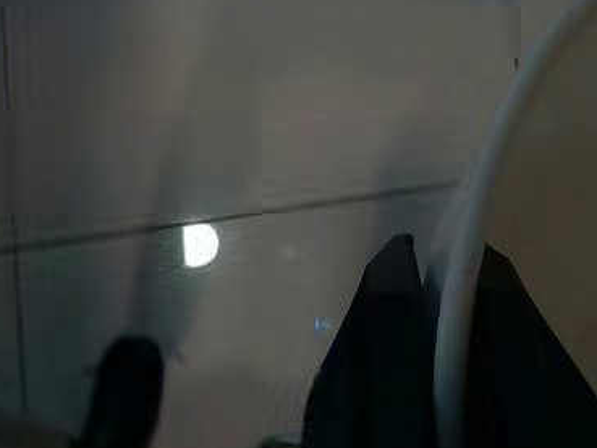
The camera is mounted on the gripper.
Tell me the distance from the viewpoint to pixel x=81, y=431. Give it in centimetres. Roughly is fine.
Around 69 centimetres.
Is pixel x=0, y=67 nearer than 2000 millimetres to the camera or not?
Yes.
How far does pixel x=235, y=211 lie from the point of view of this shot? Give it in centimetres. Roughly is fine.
Around 69 centimetres.
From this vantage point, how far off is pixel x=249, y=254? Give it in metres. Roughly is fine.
Around 0.68 metres.
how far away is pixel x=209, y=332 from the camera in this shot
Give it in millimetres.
Around 682 millimetres.
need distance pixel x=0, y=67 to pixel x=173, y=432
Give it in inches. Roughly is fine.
Around 18 inches.
